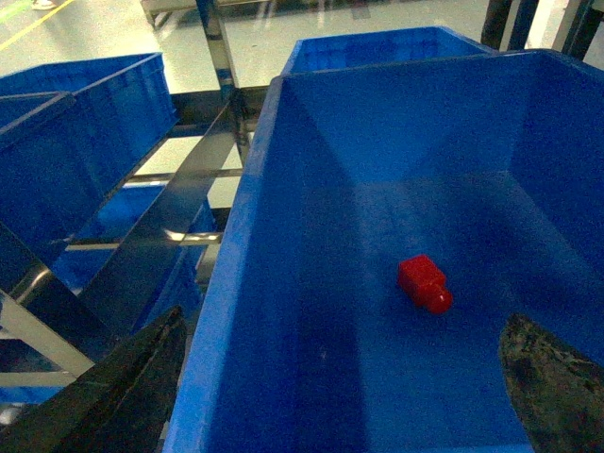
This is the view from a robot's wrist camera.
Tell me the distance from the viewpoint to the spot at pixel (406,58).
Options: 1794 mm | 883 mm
883 mm
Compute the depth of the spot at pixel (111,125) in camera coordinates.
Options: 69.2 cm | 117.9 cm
69.2 cm
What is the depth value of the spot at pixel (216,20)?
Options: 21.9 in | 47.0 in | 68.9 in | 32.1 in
32.1 in
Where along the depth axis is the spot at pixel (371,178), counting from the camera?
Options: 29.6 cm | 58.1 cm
58.1 cm
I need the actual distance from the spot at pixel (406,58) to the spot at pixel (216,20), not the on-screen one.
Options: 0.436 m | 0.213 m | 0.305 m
0.436 m
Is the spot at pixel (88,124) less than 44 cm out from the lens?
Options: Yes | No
No
